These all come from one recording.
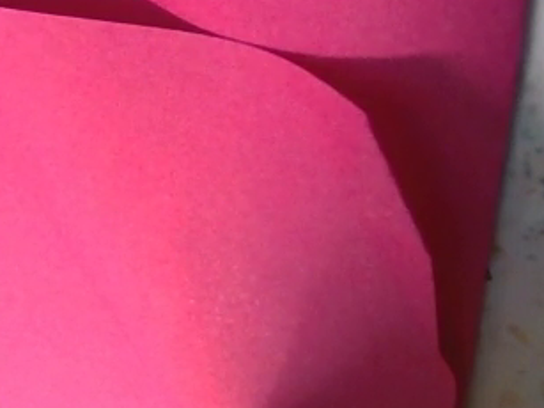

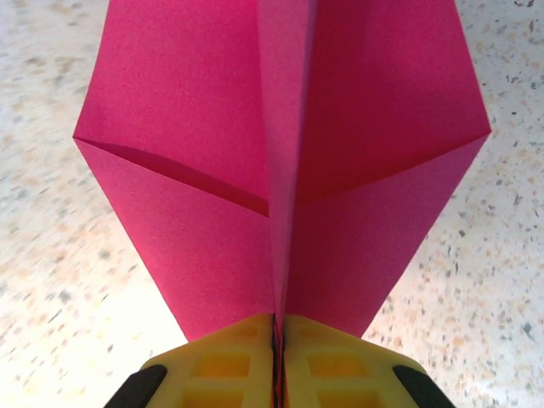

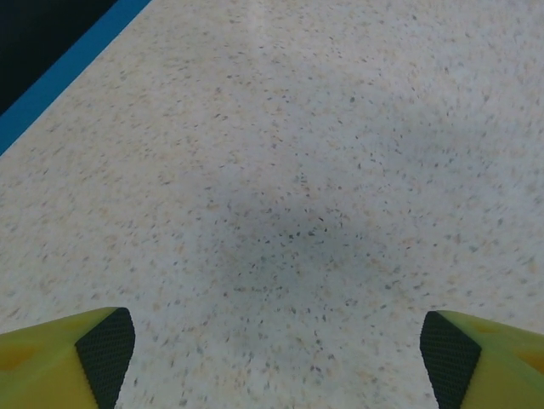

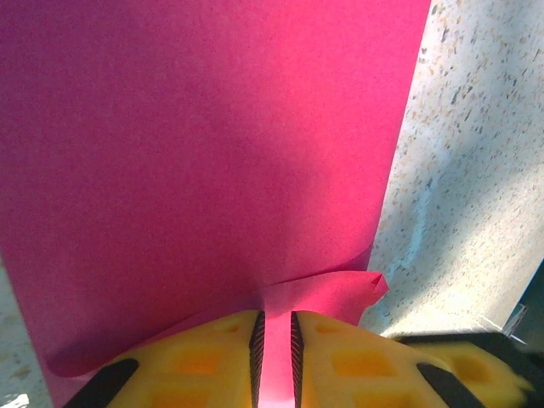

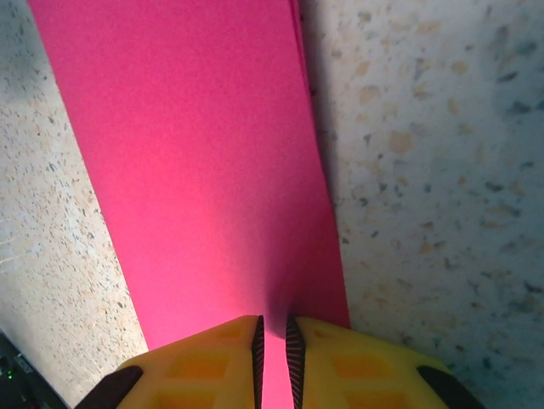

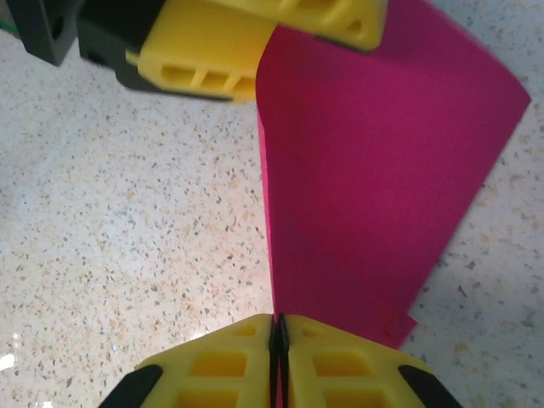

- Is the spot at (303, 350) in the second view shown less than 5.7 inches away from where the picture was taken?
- yes
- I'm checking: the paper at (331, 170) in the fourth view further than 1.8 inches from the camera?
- yes
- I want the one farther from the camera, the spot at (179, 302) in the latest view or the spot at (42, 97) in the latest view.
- the spot at (42, 97) in the latest view
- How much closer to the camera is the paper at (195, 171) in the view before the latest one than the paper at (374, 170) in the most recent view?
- 1.7 inches
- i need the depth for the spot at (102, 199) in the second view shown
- 5.1 inches
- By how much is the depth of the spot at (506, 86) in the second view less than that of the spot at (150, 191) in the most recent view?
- 3.4 inches
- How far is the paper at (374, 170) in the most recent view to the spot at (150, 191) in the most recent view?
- 5.3 inches
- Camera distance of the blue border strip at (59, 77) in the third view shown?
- 11.4 inches
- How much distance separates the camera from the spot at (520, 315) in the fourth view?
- 20.9 inches
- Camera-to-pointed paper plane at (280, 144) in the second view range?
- 3.3 inches
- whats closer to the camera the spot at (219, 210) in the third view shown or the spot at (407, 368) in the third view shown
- the spot at (407, 368) in the third view shown
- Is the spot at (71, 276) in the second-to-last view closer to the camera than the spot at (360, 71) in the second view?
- no
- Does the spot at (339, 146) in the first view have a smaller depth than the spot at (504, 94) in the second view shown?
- yes
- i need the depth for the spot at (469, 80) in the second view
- 3.4 inches
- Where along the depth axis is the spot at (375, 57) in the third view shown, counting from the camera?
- 10.3 inches
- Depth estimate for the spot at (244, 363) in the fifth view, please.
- 2.5 inches
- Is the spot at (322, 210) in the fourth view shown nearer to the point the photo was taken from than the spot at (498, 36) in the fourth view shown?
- yes
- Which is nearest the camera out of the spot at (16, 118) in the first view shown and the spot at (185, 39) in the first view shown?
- the spot at (185, 39) in the first view shown
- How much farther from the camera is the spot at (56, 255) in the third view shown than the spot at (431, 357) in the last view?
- 3.7 inches
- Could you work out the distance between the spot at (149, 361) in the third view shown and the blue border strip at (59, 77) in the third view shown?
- 10.1 inches
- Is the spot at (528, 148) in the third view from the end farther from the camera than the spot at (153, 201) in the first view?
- yes
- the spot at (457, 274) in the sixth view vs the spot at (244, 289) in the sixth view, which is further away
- the spot at (244, 289) in the sixth view
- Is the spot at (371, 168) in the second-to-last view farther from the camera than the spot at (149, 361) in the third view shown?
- no
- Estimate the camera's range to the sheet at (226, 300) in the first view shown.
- 3.4 inches
